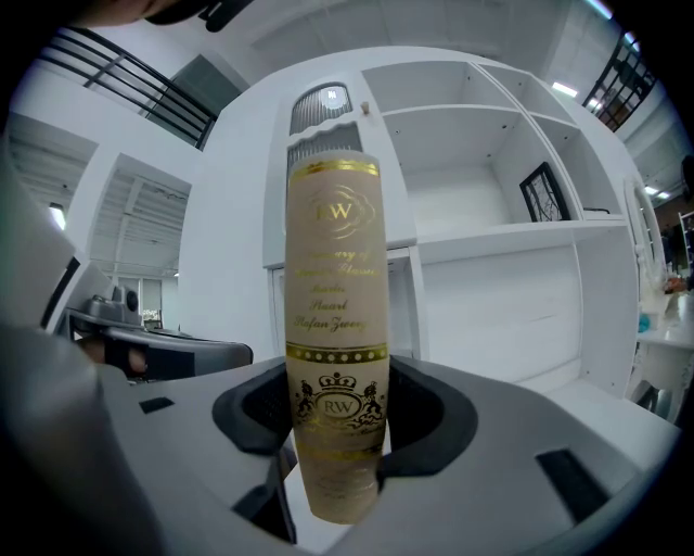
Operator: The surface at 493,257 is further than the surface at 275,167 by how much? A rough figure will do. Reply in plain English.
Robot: Around 6 cm, I think.
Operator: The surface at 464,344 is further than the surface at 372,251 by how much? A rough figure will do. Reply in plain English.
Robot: Around 33 cm, I think.
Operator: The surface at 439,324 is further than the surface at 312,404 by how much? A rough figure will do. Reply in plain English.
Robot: Around 37 cm, I think.
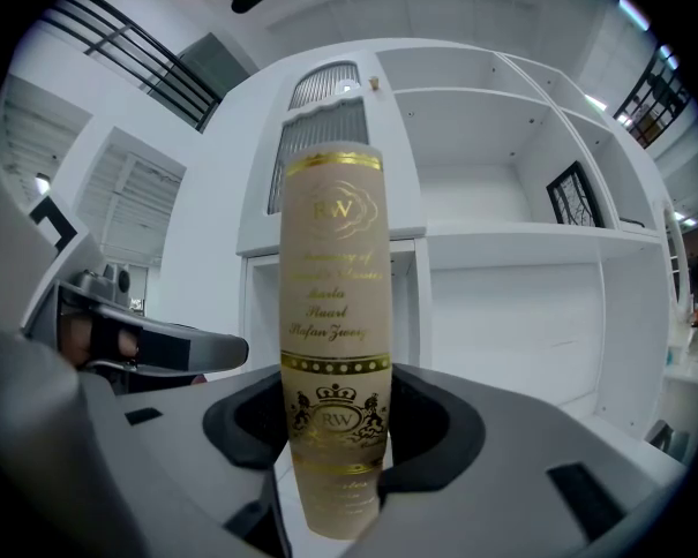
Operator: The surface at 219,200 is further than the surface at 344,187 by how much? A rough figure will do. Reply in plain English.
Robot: Around 59 cm, I think.
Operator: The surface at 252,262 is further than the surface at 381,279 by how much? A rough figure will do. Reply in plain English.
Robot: Around 19 cm, I think.
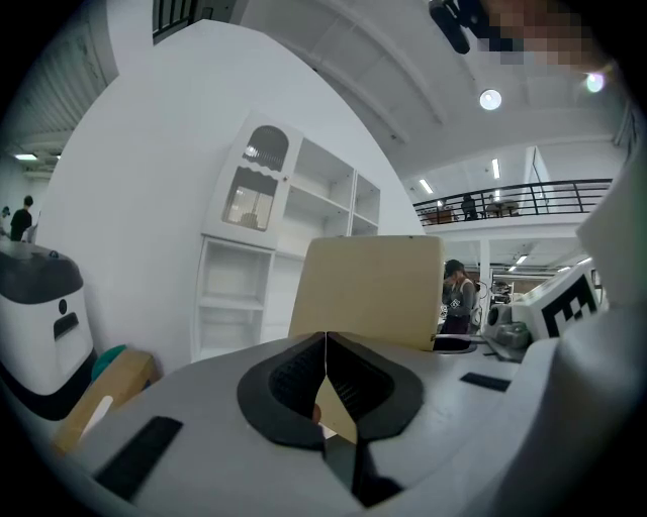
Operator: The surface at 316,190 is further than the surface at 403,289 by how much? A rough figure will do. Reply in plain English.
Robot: Around 90 cm, I think.
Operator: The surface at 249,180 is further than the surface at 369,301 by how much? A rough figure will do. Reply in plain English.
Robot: Around 41 cm, I think.
